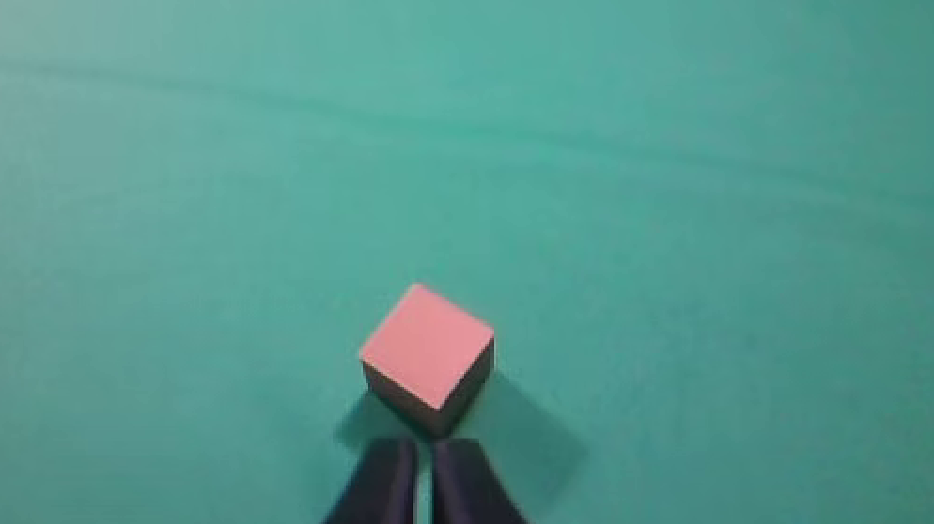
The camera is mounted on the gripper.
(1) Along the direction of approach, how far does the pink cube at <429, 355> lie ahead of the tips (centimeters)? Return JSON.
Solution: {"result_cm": 13.8}
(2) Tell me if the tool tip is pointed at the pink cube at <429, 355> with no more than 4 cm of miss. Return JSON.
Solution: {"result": false}
